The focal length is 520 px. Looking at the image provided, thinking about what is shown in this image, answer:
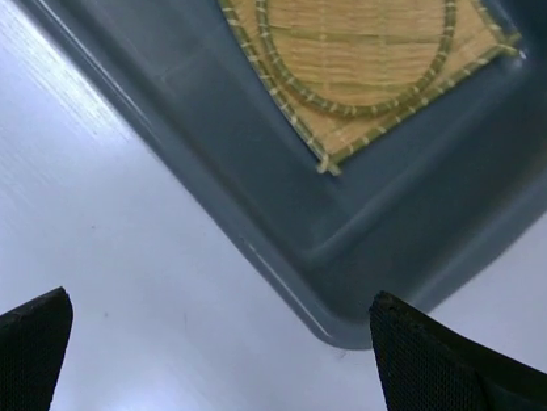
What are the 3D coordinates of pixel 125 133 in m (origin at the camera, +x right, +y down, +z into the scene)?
(-0.131, -0.063, 0.452)

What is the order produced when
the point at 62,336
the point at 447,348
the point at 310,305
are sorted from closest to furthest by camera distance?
the point at 447,348
the point at 62,336
the point at 310,305

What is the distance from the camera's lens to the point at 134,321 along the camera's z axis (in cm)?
46.2

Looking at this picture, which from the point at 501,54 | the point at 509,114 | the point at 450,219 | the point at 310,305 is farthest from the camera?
the point at 501,54

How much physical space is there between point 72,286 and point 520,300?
0.45m

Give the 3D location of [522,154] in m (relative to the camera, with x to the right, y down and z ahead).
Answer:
(0.192, -0.039, 0.411)

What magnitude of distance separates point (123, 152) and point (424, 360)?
1.285 ft

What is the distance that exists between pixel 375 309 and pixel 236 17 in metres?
0.36

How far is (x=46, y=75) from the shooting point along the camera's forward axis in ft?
1.43

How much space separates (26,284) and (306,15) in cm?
34.2

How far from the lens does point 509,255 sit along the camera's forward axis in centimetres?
54.0

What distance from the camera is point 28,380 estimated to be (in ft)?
0.37

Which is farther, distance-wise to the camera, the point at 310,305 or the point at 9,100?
the point at 9,100

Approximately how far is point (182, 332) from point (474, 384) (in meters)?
0.41

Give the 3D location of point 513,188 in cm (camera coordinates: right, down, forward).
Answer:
(17.2, -1.2, 38.2)

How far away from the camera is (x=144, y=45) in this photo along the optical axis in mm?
448

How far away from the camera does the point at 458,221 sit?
1.292 ft

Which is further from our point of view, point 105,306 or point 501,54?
point 501,54

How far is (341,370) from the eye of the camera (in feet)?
1.67

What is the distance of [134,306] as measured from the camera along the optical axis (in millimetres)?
462

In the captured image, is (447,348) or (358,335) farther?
(358,335)

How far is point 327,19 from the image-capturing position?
0.47 meters

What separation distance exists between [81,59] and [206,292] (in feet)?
0.79
